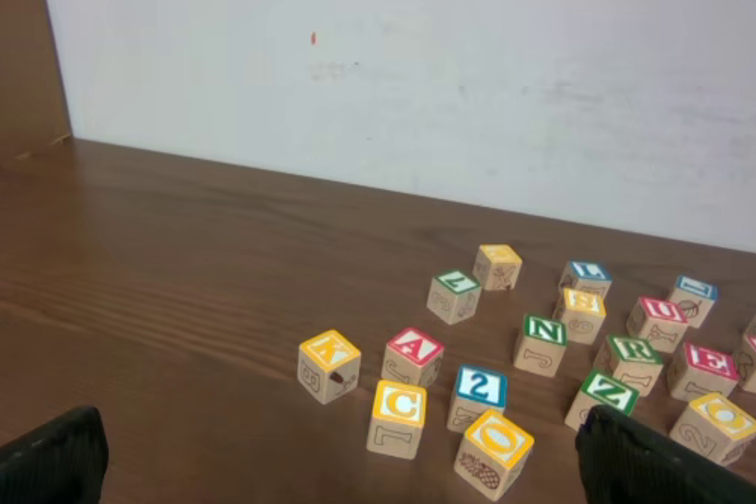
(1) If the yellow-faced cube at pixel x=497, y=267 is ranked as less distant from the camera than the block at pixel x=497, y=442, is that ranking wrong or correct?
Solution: wrong
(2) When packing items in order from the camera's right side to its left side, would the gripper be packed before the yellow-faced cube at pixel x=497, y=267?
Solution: no
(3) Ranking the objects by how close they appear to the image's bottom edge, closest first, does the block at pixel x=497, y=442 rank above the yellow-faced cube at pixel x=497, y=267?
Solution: yes
